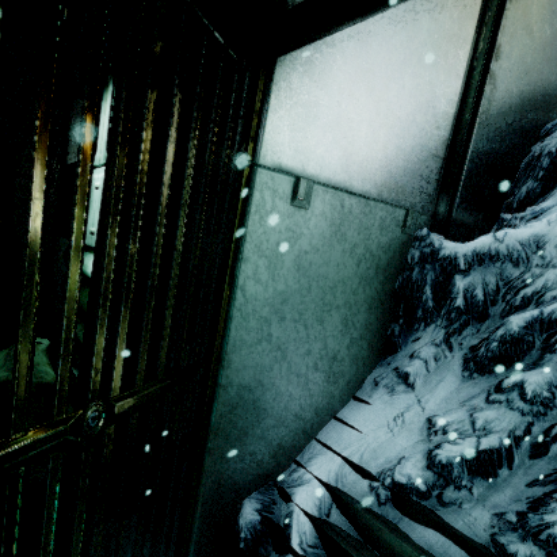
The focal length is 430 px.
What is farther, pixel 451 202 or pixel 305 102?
pixel 451 202

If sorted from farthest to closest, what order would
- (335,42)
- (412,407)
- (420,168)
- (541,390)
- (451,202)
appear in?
(451,202) > (420,168) > (412,407) > (335,42) > (541,390)

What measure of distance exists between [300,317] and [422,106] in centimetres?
160

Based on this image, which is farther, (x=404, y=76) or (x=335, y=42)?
(x=404, y=76)

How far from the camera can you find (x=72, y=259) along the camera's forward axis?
1182mm

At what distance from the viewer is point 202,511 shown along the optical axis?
2.50 metres

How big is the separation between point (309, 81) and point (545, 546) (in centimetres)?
250

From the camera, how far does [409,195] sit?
3.17 metres

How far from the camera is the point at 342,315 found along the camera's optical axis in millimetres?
2960

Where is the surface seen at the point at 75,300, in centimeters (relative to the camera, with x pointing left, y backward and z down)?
(60, -122, 6)

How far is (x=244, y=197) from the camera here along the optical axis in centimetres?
234

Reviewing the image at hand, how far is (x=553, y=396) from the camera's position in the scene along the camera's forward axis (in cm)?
230

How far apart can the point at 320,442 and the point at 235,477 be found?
2.16 ft

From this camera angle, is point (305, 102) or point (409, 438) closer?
point (305, 102)

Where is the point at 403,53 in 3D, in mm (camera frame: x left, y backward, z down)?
(-726, -2898, -1338)

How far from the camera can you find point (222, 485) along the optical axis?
2.56 metres

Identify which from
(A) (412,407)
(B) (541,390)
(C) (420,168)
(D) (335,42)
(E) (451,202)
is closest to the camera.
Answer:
(B) (541,390)

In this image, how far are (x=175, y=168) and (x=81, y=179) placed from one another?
1.08 m

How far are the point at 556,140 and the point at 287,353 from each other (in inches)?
101

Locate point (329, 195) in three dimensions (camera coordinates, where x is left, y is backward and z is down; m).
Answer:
(-0.29, -2.72, -0.48)

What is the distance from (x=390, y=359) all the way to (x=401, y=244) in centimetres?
82

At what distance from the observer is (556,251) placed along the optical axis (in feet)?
9.13

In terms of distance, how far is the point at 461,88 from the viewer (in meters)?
3.30
